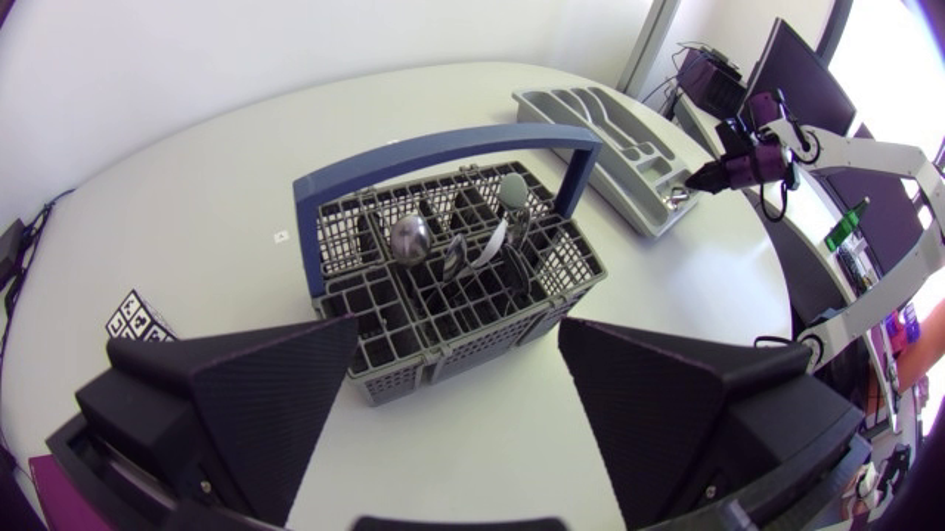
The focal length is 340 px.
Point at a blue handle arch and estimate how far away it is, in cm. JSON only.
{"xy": [443, 148], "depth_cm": 17.0}
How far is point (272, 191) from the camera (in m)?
0.410
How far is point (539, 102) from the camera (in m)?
0.603
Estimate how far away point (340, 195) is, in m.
0.155
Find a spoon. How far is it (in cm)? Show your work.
Position in the image: (409, 236)
Edges: (404, 217), (416, 265)
Apparent size = sqrt((416 - 404)^2 + (265 - 217)^2) = 49 px
Physical size ≈ 3.3 cm
Distance = focal length * physical size / apparent size = 340 * 3.3 / 49 = 22.9 cm
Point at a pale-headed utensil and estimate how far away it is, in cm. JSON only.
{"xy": [511, 192], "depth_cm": 28.0}
